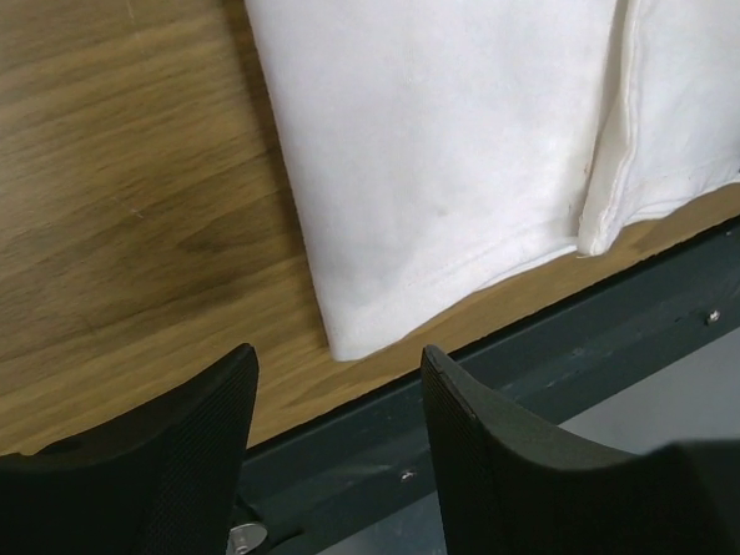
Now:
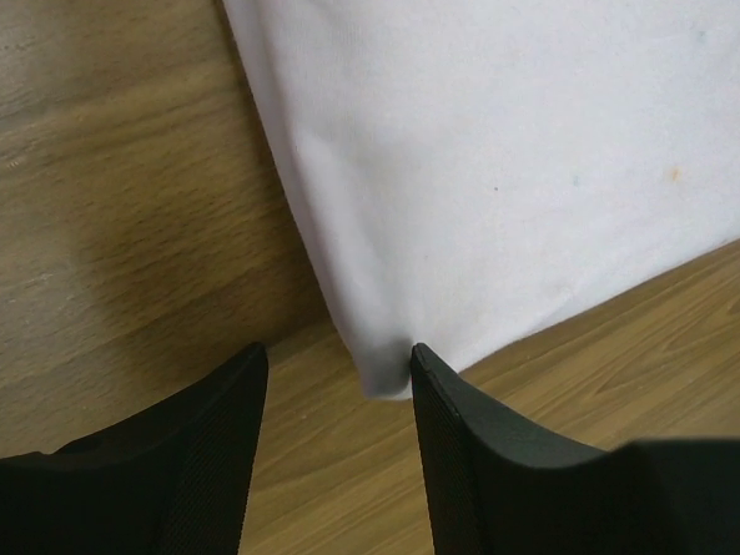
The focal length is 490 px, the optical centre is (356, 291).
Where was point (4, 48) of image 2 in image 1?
out of view
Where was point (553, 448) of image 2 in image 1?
on the gripper
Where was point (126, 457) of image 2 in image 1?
on the gripper
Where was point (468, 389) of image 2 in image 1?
on the gripper
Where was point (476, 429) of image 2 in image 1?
on the gripper
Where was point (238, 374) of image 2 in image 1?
on the gripper
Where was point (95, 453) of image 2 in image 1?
on the gripper
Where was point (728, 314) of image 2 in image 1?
out of view
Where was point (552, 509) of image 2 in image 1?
on the gripper
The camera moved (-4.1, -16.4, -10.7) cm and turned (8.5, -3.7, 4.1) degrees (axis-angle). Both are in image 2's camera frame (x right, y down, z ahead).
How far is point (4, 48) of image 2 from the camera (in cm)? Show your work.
Match in image 1: out of view, so can't triangulate
Depth by eye ≈ 9.5 cm
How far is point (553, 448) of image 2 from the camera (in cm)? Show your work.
Match in image 1: it moves with the camera, so can't triangulate
Depth by eye ≈ 7.2 cm
